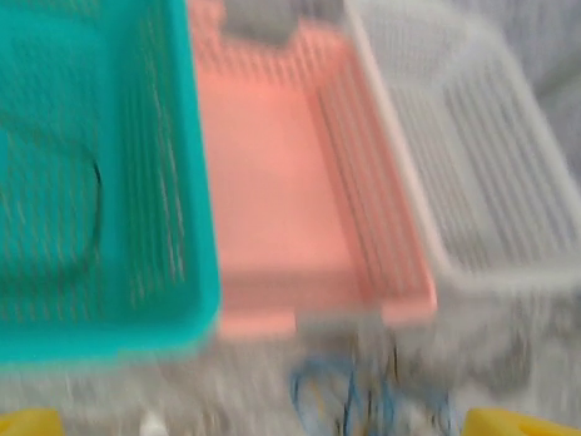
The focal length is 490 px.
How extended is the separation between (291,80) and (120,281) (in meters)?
0.296

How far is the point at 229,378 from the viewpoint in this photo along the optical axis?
373 millimetres

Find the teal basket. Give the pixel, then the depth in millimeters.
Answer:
(35, 338), 220 millimeters

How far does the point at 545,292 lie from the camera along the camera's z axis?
0.645 meters

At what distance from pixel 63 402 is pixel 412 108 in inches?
21.52

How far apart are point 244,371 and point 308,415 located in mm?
66

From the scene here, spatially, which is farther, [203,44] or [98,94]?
[203,44]

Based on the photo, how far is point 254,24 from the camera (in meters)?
0.466

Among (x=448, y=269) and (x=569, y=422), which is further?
(x=569, y=422)

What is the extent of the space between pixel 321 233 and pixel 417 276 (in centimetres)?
10.4

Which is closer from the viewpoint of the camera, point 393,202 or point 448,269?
point 448,269

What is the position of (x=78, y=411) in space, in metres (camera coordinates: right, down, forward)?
(-0.141, 0.128, 0.307)

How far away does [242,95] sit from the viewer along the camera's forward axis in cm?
51.7

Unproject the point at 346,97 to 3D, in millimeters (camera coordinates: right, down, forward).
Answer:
(56, -123, 517)

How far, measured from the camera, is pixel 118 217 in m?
0.379

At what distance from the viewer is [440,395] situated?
1.564 ft

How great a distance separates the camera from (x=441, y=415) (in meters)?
0.466

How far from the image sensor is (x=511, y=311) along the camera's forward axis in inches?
23.32
